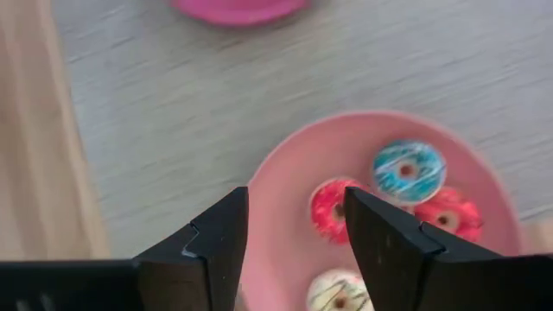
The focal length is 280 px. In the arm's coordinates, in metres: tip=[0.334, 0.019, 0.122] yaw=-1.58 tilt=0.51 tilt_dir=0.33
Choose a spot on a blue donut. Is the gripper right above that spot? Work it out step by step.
Blue donut: pixel (409, 172)
Going straight down, the gripper lands at: (314, 196)
Error right in the picture ≈ 0.067 m
Error up in the picture ≈ 0.018 m
Picture right, in the arm's axes = (cos(yaw), sin(yaw)) = (cos(-1.58), sin(-1.58)) = (-0.009, -1.000)
Picture up, in the arm's axes = (-sin(yaw), cos(yaw)) = (1.000, -0.009)
Move = error right × picture right + error up × picture up = 0.067 × (-0.009, -1.000) + 0.018 × (1.000, -0.009) = (0.017, -0.067) m
New position = tip + move = (0.334, 0.019) + (0.017, -0.067) = (0.351, -0.048) m
Distance to move = √(0.017² + (-0.067)²) = 0.069 m
Lined up (within 0.02 m)? 0.069 ≥ 0.02, so no
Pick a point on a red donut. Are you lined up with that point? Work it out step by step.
Red donut: pixel (331, 210)
Going straight down, the gripper lands at: (314, 196)
Error right in the picture ≈ 0.012 m
Error up in the picture ≈ -0.010 m
Picture right, in the arm's axes = (cos(yaw), sin(yaw)) = (cos(-1.58), sin(-1.58)) = (-0.009, -1.000)
Picture up, in the arm's axes = (-sin(yaw), cos(yaw)) = (1.000, -0.009)
Move = error right × picture right + error up × picture up = 0.012 × (-0.009, -1.000) + (-0.010) × (1.000, -0.009) = (-0.010, -0.012) m
New position = tip + move = (0.334, 0.019) + (-0.010, -0.012) = (0.324, 0.007) m
Distance to move = √((-0.010)² + (-0.012)²) = 0.016 m
Lined up (within 0.02 m)? 0.016 < 0.02, so yes
